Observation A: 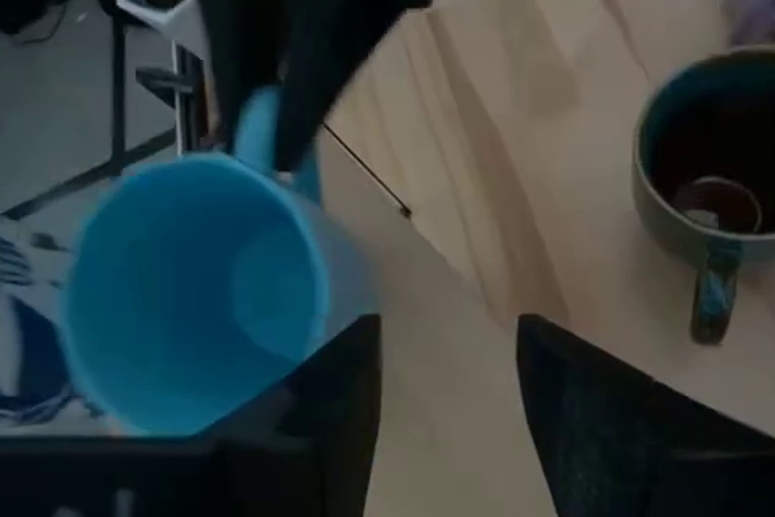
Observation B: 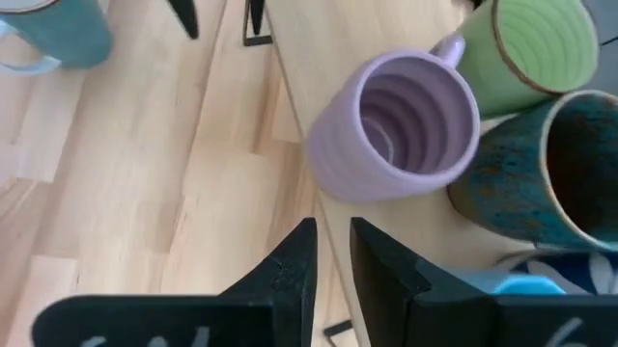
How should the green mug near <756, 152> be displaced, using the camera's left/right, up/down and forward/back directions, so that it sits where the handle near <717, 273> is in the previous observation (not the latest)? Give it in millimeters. left by 59 / down by 67 / back by 61
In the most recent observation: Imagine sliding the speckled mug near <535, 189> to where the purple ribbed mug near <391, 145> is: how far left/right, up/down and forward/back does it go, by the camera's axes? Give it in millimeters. left by 65 / up by 33 / forward by 71
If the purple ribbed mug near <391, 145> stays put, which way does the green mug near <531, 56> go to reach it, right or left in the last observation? left
